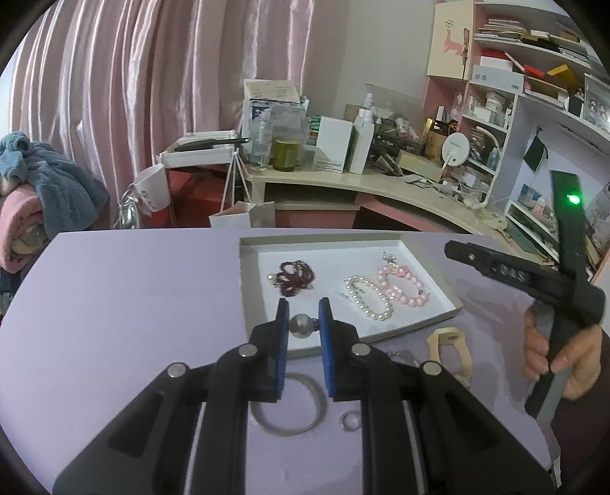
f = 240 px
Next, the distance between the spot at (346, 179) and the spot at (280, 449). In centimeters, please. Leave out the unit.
74.2
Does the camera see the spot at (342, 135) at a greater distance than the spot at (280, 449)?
yep
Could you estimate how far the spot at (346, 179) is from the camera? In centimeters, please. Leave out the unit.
74.8
